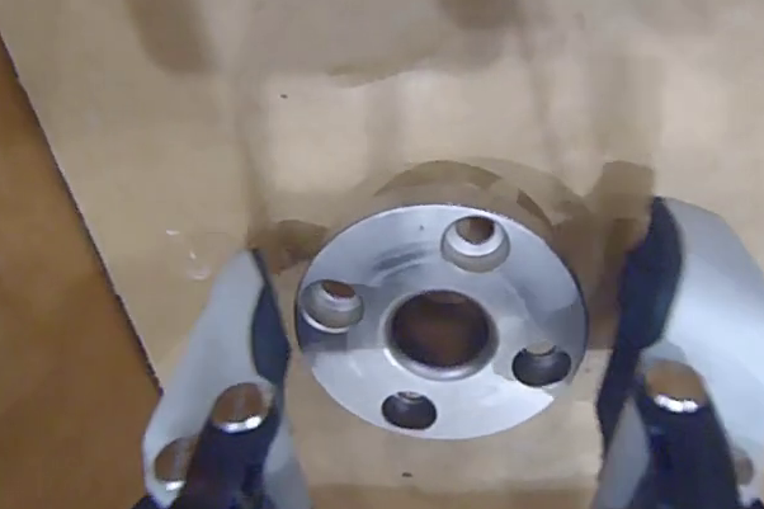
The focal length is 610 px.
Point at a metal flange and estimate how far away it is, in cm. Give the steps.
Location: (441, 317)
Endpoints: (296, 312), (585, 312)
Size in the image = 585 - 296 = 289 px
Physical size ~ 5.2 cm
Distance = focal length * physical size / size in the image = 610 * 5.2 / 289 = 11.0 cm
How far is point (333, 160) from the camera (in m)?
0.123
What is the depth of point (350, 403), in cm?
12.1
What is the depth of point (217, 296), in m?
0.104
